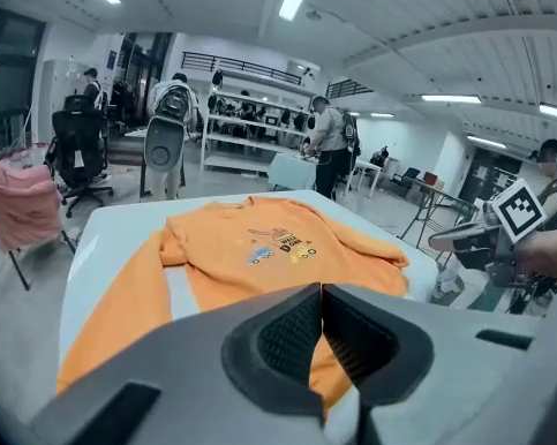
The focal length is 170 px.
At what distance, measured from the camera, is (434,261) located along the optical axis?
403 millimetres

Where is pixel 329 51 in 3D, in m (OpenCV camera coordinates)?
(0.858, -3.499, 2.440)

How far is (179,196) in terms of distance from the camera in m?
2.14

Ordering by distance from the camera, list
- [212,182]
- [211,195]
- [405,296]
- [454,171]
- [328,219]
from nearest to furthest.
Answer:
[405,296]
[328,219]
[211,195]
[212,182]
[454,171]

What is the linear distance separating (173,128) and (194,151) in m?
3.28

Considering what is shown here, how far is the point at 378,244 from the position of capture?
386 millimetres

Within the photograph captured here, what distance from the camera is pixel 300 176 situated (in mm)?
2378

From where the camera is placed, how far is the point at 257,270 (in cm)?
32.3

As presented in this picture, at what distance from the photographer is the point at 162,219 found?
1.359 feet

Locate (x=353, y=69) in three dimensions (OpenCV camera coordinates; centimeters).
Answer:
(153.6, -344.9, 276.1)

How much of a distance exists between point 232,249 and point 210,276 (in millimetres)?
83

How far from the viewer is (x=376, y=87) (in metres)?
3.01

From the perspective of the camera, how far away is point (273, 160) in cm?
248.5

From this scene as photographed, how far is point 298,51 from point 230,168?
2950mm

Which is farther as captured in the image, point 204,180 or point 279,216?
point 204,180

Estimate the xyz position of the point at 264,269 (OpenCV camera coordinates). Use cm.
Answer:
(-2.7, 8.7, 32.9)

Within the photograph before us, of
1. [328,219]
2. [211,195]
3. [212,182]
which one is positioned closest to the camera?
[328,219]

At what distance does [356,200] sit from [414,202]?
7.919 ft

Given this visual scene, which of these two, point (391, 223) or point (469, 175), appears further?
point (469, 175)

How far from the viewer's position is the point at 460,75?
3.925ft

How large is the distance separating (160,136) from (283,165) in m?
1.60

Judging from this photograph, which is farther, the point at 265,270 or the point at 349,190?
the point at 349,190

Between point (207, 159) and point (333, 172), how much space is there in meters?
2.42
